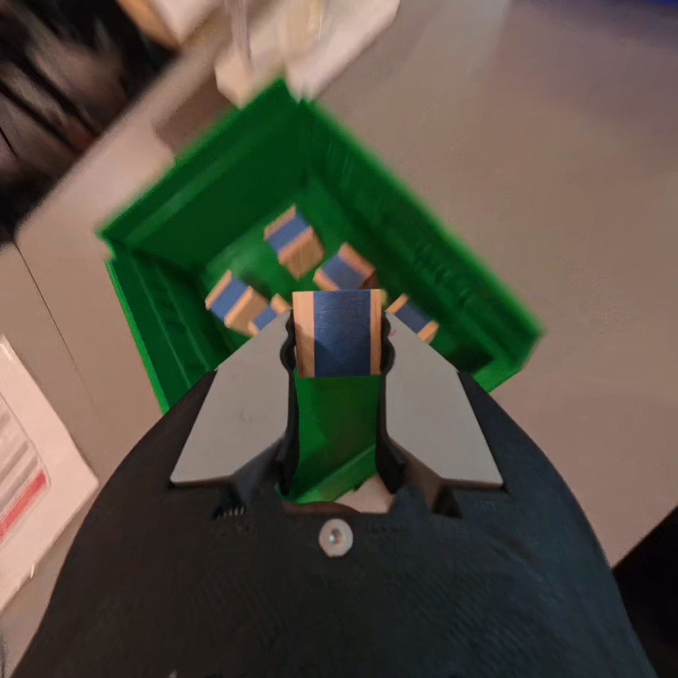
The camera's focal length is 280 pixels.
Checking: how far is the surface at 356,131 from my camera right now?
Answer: The z-distance from the camera to the surface at 356,131 is 33 centimeters.
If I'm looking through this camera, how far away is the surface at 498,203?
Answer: Along the camera's viewing axis, the surface at 498,203 is 27 centimeters out.
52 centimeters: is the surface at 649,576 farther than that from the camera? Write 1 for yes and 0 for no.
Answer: 0
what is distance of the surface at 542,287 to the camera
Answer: The surface at 542,287 lies at roughly 24 centimeters from the camera.
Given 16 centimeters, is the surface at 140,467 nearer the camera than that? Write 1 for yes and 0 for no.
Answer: 1
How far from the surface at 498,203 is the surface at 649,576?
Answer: The surface at 498,203 lies at a distance from the surface at 649,576 of about 35 centimeters.
